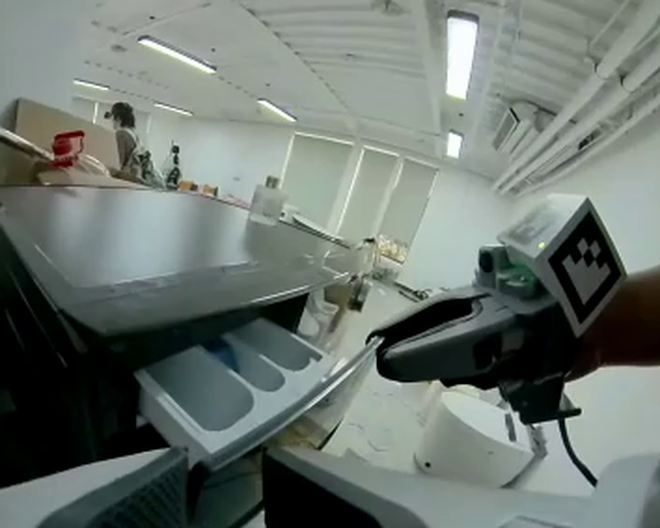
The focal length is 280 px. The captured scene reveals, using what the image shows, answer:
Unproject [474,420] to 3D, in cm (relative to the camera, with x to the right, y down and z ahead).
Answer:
(89.8, 84.9, 153.0)

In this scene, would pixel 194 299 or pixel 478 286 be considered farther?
pixel 478 286

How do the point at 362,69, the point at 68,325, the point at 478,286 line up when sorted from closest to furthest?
1. the point at 68,325
2. the point at 478,286
3. the point at 362,69

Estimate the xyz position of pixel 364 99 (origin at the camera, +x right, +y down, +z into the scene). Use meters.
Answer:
(0.646, -2.519, 4.372)

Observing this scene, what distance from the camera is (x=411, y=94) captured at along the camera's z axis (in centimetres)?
373.1

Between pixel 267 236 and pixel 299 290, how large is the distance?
230 millimetres

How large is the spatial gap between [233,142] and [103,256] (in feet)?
21.172

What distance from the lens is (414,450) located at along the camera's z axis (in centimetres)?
174.6

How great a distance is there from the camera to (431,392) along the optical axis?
7.586 ft

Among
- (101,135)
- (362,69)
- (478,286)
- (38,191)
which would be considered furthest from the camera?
(362,69)

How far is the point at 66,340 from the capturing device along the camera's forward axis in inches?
3.85

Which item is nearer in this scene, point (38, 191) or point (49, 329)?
point (49, 329)

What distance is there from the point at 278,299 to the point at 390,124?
17.911ft

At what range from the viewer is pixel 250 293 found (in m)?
0.215

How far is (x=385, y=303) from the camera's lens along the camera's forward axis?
4911mm

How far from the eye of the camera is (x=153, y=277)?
0.178 metres

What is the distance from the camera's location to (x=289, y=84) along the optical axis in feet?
14.262

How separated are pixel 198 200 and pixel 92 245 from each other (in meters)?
0.497

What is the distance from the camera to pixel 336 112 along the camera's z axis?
5.176 meters

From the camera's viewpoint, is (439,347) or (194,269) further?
(194,269)

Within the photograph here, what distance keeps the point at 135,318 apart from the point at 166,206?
41.3 centimetres

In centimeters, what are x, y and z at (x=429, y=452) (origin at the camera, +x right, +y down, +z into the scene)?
(68.2, 109.0, 155.5)

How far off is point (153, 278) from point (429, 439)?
1.916 meters
